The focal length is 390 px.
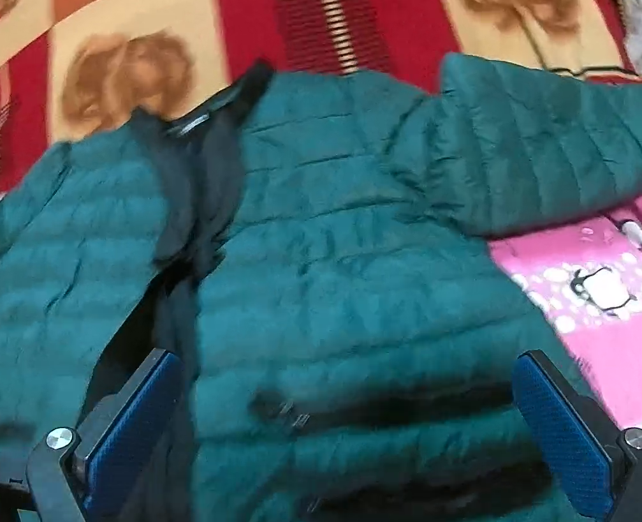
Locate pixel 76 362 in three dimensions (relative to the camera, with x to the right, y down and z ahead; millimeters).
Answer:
(-152, 64, 207)

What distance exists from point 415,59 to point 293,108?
0.527ft

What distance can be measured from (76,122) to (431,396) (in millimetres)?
512

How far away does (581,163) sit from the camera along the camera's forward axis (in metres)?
0.28

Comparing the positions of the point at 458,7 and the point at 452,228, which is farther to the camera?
the point at 458,7

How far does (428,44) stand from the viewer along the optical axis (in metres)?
0.39

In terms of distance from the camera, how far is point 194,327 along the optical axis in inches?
8.81

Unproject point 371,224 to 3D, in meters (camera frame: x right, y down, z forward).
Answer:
(0.038, -0.027, 0.297)

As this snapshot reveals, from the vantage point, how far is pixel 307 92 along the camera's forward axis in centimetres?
36.9

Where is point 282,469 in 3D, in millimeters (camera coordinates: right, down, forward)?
(-18, 90, 154)

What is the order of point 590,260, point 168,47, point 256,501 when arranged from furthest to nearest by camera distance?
1. point 168,47
2. point 590,260
3. point 256,501

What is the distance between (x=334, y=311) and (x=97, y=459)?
166 mm

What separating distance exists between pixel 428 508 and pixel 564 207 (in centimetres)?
25.6

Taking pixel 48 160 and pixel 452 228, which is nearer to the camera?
pixel 452 228

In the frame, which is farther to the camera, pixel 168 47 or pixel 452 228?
pixel 168 47

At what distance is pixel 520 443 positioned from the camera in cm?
14.8

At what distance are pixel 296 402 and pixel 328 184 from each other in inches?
7.66

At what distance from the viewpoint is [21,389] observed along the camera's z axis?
7.64 inches

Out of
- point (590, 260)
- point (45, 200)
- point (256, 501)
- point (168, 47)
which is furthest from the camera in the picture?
point (168, 47)

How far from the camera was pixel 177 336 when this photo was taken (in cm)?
21.9

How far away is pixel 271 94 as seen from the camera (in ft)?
1.23

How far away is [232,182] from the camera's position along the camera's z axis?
327 millimetres

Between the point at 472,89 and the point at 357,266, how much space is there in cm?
18.5
